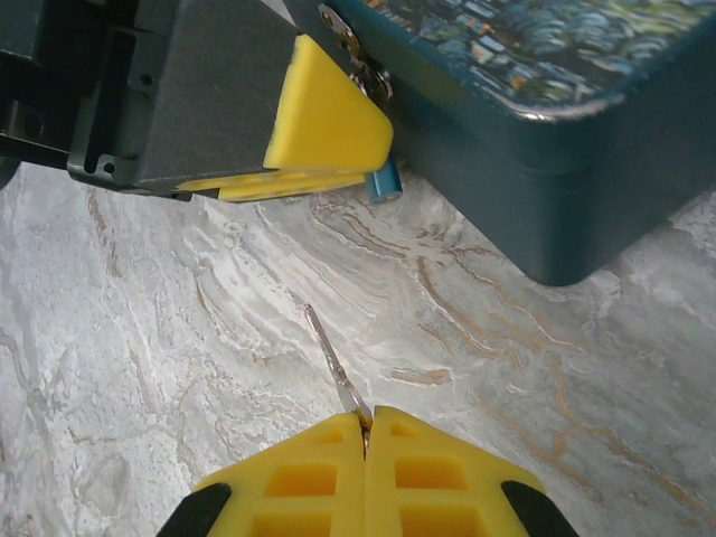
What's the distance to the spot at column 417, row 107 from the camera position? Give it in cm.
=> About 13.2 centimeters
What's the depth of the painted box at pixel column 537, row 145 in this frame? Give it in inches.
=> About 3.2 inches
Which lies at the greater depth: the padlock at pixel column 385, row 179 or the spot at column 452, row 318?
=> The spot at column 452, row 318
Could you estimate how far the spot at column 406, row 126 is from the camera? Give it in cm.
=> About 16.0 centimeters
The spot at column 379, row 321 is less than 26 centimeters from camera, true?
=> Yes
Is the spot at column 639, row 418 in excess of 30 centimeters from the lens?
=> No
